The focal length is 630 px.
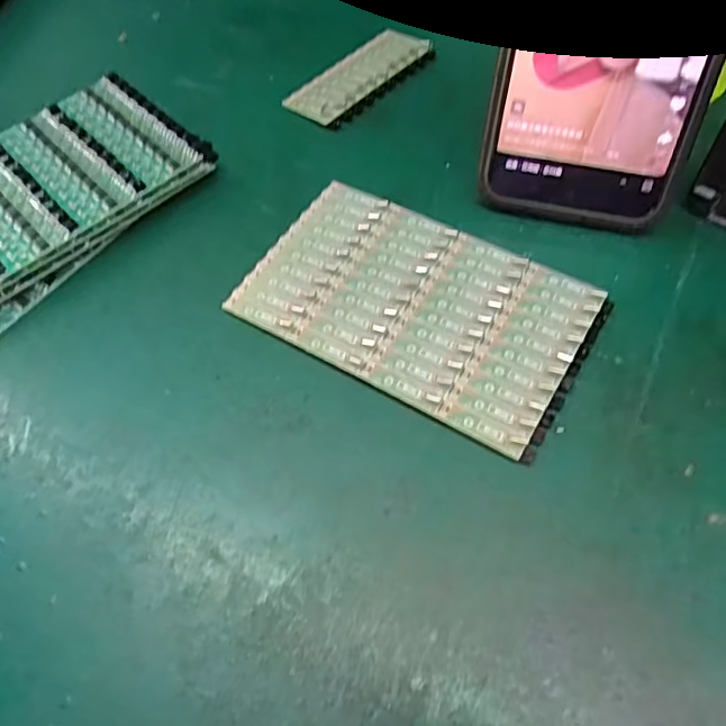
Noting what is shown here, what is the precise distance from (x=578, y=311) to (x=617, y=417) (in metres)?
0.043

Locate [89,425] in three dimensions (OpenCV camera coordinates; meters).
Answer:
(-0.099, 0.023, 0.227)

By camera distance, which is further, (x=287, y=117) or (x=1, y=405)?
(x=287, y=117)

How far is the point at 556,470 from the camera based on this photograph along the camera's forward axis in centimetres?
20.9

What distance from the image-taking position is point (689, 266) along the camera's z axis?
0.251 meters

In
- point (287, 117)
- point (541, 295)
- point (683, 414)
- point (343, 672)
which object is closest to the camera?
point (343, 672)

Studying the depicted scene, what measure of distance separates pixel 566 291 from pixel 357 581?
134 mm

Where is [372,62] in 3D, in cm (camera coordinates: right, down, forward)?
(0.5, -15.5, 32.5)

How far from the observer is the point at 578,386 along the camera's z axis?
22.5 cm

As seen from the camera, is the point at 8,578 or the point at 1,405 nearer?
the point at 8,578

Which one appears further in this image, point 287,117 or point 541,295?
point 287,117

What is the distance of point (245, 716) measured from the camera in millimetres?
176

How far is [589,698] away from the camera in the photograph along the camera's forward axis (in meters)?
0.174

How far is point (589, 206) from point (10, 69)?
0.316 meters

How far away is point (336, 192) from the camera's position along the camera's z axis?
0.277 meters

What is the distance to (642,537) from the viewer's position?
0.646 feet

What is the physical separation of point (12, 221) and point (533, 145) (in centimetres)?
21.5

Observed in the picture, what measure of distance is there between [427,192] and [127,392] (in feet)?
0.498

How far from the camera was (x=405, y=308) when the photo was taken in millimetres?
241

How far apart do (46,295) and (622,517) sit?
23.5 centimetres

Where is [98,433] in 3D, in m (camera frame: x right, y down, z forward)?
(-0.095, 0.025, 0.226)

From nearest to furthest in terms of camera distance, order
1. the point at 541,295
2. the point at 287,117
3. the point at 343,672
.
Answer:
the point at 343,672
the point at 541,295
the point at 287,117

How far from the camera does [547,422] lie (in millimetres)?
218
